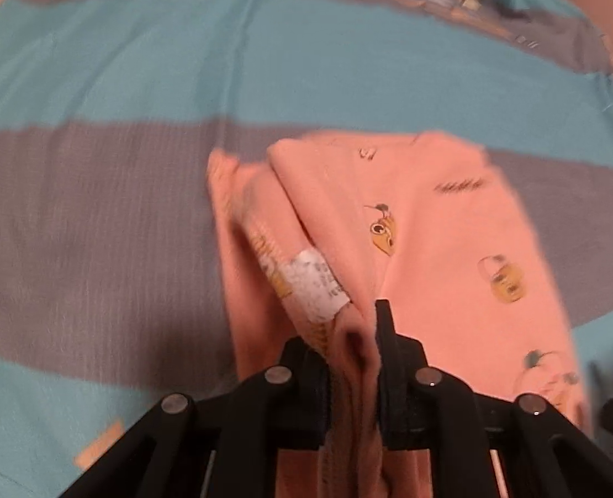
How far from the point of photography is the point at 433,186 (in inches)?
6.44

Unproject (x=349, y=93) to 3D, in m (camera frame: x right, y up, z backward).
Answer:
(0.032, 0.124, -0.249)

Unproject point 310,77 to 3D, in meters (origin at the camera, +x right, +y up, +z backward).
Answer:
(0.000, 0.138, -0.250)

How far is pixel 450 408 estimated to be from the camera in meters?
0.059

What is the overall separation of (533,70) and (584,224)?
0.289m

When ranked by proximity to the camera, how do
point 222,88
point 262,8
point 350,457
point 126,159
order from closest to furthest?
1. point 350,457
2. point 126,159
3. point 222,88
4. point 262,8

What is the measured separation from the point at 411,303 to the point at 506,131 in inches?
9.38

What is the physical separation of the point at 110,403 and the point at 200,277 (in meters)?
0.079

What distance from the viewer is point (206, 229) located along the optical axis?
0.177 m

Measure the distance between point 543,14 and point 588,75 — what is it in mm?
160

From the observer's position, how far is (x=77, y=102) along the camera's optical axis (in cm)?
20.2

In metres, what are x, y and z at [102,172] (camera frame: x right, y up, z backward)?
(-0.129, 0.044, -0.181)

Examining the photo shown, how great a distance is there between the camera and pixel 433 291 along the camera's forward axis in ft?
0.461

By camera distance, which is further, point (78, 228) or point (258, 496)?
point (78, 228)

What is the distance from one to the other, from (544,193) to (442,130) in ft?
0.353

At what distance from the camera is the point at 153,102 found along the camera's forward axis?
8.35 inches

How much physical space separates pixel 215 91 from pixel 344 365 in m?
0.219

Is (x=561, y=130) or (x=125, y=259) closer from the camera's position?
(x=125, y=259)

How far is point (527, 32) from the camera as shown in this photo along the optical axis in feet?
1.469

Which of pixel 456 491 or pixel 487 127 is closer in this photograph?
pixel 456 491

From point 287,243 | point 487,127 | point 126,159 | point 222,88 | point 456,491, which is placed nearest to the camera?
point 456,491

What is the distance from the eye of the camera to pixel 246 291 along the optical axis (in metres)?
0.139

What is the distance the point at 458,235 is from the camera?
0.154m
